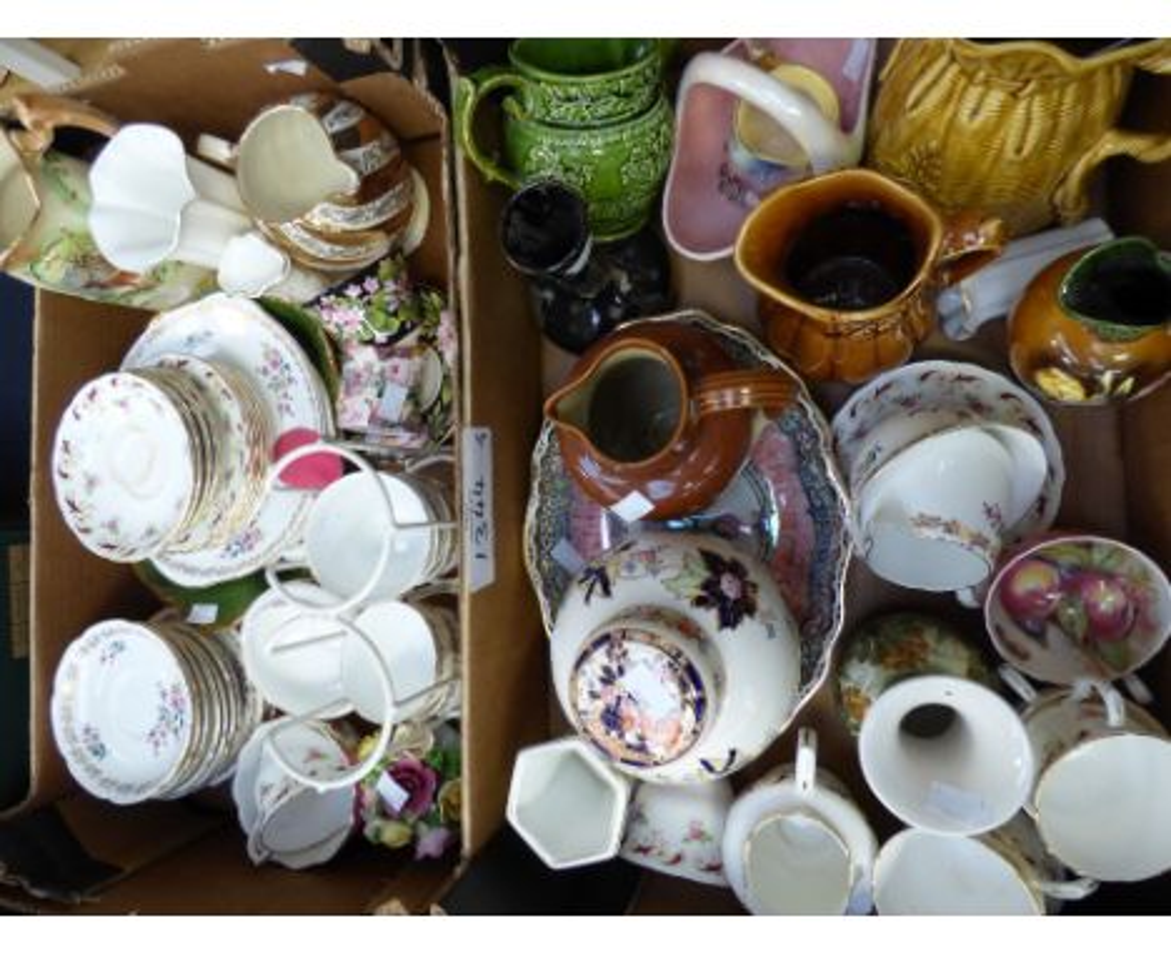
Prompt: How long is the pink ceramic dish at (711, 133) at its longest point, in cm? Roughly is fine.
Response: 18 centimetres.

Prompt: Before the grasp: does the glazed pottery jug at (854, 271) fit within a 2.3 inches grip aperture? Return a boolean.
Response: False

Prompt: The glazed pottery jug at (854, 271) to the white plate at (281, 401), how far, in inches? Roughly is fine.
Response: 15 inches.

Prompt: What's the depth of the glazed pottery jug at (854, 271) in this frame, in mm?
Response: 789 millimetres.

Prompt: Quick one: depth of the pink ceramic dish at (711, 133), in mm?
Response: 855 millimetres.

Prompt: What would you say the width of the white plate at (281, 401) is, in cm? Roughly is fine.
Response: 18 centimetres.

